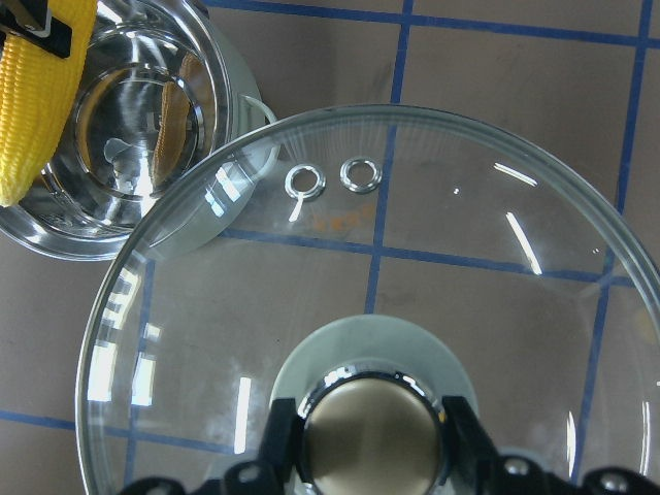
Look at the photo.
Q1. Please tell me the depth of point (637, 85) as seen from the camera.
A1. Point (637, 85) sits about 47.3 centimetres away.

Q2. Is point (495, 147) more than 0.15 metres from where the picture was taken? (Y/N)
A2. Y.

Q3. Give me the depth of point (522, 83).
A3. 48.1 centimetres or so.

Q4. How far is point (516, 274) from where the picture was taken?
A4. Its depth is about 47.3 centimetres.

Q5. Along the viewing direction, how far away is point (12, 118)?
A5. Estimated at 31.3 centimetres.

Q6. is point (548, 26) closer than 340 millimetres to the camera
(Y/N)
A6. N.

